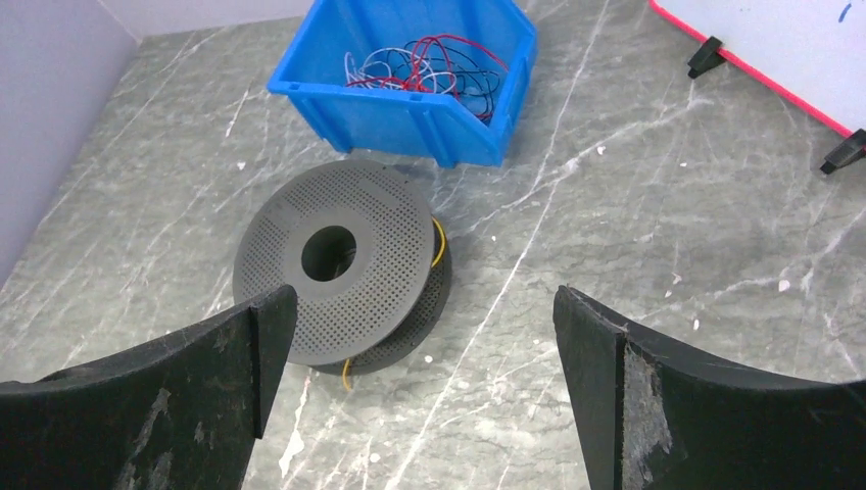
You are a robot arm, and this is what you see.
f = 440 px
[request] Based on the image, should the gripper go left or right to retreat from the blue bin seen at x=395, y=121?
[reply] Right
[request] Hey, the gripper's getting a bit close to the grey perforated spool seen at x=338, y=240 — which way should it scoot sideways to line up?
[reply] Left
[request] Hey, in this wrist-cam shot, is the grey perforated spool down or up from the blue bin seen at x=395, y=121?
[reply] Down
[request] Is the gripper's fingertip position short of the blue bin seen at x=395, y=121 after moving 6 inches forward?
[reply] Yep
